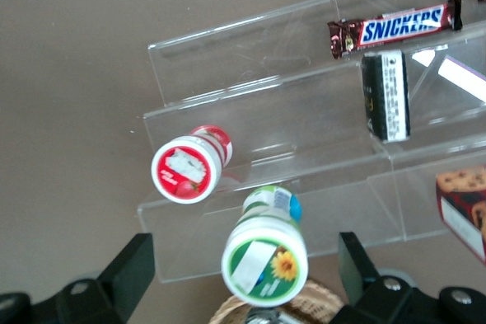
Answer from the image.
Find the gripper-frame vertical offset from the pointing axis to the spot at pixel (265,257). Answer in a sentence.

In the end effector frame, the vertical misalignment between the approach axis and the spot at pixel (265,257) is 3.3 centimetres down.

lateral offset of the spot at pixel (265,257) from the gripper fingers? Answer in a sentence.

The off-center distance of the spot at pixel (265,257) from the gripper centerline is 0.8 centimetres right.

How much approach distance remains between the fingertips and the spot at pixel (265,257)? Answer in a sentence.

Along the gripper's pointing direction, the spot at pixel (265,257) lies ahead of the fingertips by 3.7 centimetres.

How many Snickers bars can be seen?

There is one Snickers bar.

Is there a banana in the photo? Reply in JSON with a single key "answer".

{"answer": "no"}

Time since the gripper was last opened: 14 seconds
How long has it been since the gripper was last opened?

It has been 14 seconds since the gripper was last opened.

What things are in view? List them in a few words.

Candy bar, black package, two round-lidded containers, cookie box, clear tiered rack, woven basket, gripper fingers

